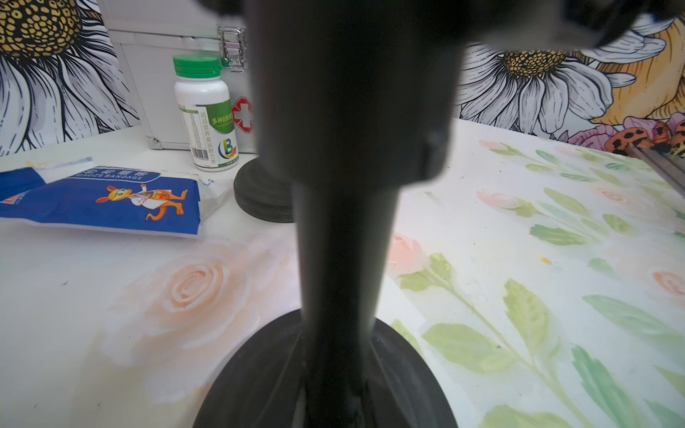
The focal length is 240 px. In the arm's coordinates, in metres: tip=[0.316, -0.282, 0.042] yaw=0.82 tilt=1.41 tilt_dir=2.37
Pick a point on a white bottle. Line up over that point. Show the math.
White bottle: pixel (206, 111)
Going straight down, the gripper lands at: (327, 391)
Offset right in the picture ≈ -0.134 m
Offset up in the picture ≈ 0.206 m
Picture right, in the arm's axes = (cos(yaw), sin(yaw)) = (cos(0.82), sin(0.82)) = (0.682, 0.731)
Picture up, in the arm's axes = (-sin(yaw), cos(yaw)) = (-0.731, 0.682)
Move = offset right · picture right + offset up · picture up = -0.134 · (0.682, 0.731) + 0.206 · (-0.731, 0.682) = (-0.242, 0.043) m
Target = tip + move = (0.316, -0.282) + (-0.242, 0.043) = (0.074, -0.239) m
Distance to move = √((-0.242)² + 0.043²) = 0.246 m
Lined up already (within 0.02 m)? 0.246 ≥ 0.02, so no
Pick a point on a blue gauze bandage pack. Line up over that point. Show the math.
Blue gauze bandage pack: pixel (111, 199)
Going straight down, the gripper lands at: (327, 391)
Offset right in the picture ≈ -0.163 m
Offset up in the picture ≈ 0.098 m
Picture right, in the arm's axes = (cos(yaw), sin(yaw)) = (cos(0.82), sin(0.82)) = (0.682, 0.731)
Picture up, in the arm's axes = (-sin(yaw), cos(yaw)) = (-0.731, 0.682)
Move = offset right · picture right + offset up · picture up = -0.163 · (0.682, 0.731) + 0.098 · (-0.731, 0.682) = (-0.183, -0.052) m
Target = tip + move = (0.316, -0.282) + (-0.183, -0.052) = (0.133, -0.334) m
Distance to move = √((-0.183)² + (-0.052)²) = 0.190 m
Lined up already (within 0.02 m)? 0.190 ≥ 0.02, so no
